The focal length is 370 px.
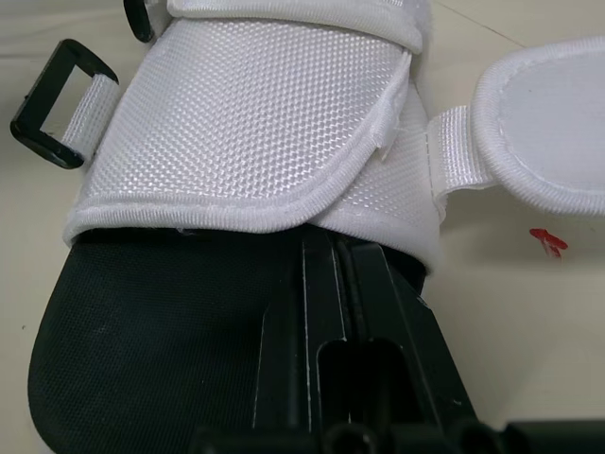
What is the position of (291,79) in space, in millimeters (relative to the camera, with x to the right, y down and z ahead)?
(-3, -37, 94)

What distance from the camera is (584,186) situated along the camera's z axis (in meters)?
0.08

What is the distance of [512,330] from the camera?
0.10m

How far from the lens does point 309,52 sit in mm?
96

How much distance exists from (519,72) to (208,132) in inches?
3.20

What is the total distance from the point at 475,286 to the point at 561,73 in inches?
2.42

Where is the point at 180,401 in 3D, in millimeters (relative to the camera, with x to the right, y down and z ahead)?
(-27, 38, 81)

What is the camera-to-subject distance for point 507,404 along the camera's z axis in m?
0.09

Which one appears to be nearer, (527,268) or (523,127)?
(523,127)

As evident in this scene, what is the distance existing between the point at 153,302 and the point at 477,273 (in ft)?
0.31

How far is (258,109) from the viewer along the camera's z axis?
9.1 centimetres

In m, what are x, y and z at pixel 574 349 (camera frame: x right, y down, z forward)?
(0.074, 0.033, 0.101)

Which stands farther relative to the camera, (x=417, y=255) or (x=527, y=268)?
(x=527, y=268)

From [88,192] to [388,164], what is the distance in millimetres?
77

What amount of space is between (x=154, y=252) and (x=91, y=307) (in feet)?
0.06

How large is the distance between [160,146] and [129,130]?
0.01 m

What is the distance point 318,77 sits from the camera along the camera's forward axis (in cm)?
9.4

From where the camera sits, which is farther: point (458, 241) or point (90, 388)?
point (458, 241)

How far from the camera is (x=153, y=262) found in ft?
0.31

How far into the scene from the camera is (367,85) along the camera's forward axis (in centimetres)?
9.7

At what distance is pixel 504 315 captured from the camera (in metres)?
0.11
